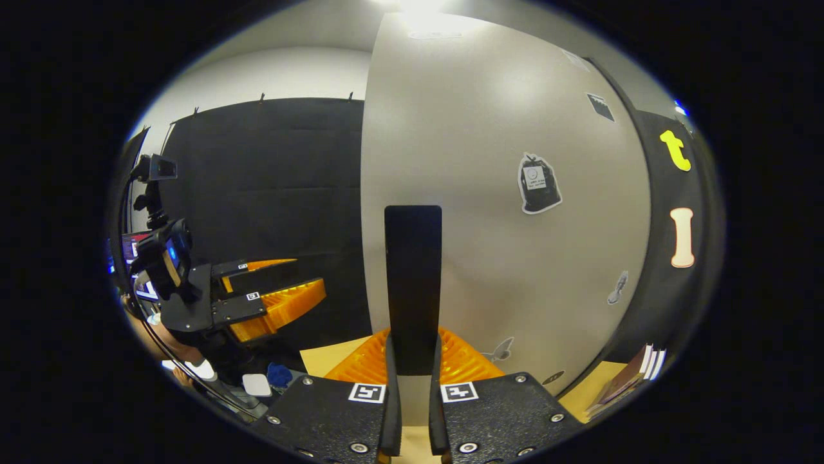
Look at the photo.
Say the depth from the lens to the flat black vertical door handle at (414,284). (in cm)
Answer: 11 centimetres.
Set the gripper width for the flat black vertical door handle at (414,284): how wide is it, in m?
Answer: 0.03 metres.
